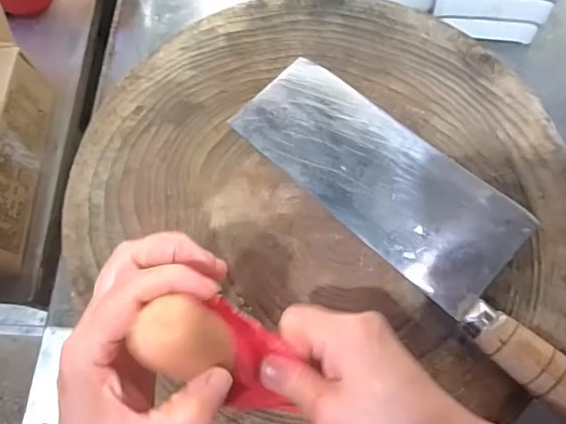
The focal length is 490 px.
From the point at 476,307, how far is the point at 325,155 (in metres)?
0.159

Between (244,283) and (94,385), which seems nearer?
(94,385)

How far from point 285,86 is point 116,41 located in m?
0.273

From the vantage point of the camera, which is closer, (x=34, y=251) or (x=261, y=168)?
(x=261, y=168)

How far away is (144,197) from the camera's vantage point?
401 mm

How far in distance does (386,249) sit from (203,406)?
198mm

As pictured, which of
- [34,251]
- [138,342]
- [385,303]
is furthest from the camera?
[34,251]

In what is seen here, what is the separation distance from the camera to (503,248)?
1.224 ft

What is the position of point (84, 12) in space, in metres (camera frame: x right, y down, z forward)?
(-0.243, -0.244, 0.576)

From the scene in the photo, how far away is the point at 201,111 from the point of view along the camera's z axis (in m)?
0.425

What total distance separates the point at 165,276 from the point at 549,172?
0.321 meters

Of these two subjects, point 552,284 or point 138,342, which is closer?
point 138,342

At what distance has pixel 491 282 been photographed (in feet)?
1.208

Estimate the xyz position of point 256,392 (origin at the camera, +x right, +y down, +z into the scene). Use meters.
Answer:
(-0.015, 0.104, 0.287)

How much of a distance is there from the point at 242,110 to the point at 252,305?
167 millimetres

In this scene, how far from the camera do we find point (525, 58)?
1.843 ft

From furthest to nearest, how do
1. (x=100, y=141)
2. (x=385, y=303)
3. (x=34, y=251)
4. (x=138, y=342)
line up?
(x=34, y=251) > (x=100, y=141) > (x=385, y=303) > (x=138, y=342)

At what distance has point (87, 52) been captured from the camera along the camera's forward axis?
1.851ft

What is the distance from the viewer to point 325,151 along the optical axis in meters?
0.405

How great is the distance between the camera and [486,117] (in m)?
0.418

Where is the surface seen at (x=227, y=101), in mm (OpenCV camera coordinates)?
(-50, -98, 427)

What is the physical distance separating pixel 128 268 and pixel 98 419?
7.0cm

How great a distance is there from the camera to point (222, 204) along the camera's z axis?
0.399m
